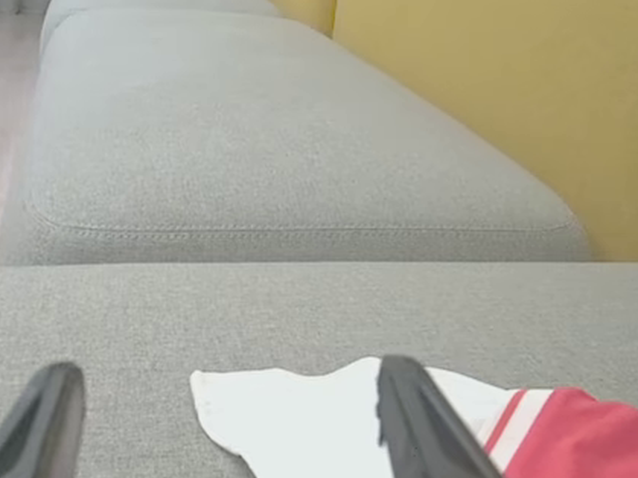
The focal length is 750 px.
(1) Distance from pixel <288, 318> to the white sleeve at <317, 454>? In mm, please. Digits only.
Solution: 128
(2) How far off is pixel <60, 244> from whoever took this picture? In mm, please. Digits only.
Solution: 602
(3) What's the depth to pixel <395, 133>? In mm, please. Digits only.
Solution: 843
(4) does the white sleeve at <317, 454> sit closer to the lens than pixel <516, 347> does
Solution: yes
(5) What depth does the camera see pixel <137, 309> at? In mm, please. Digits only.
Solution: 407
